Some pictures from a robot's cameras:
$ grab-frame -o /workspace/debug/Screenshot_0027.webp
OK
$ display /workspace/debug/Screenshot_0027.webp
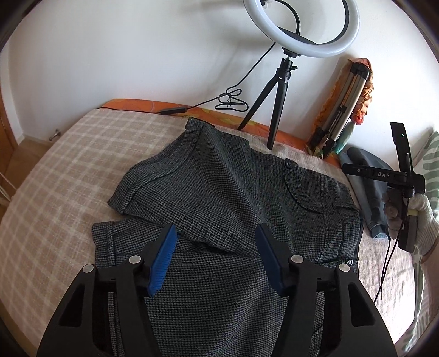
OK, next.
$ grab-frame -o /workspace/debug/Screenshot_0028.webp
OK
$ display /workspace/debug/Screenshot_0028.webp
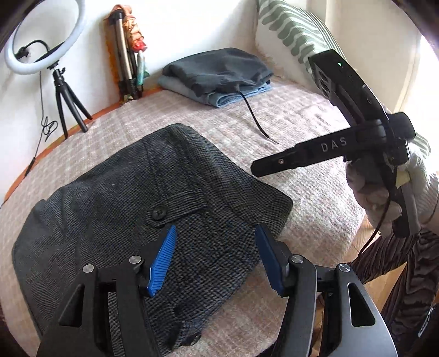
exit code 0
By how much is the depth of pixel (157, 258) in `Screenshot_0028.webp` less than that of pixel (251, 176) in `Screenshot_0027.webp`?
184 mm

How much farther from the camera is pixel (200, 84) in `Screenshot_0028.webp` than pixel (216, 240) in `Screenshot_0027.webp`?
140 mm

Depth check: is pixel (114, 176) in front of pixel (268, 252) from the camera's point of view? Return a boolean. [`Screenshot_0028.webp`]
false

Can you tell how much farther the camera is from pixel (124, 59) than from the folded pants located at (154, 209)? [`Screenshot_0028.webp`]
about 148 mm

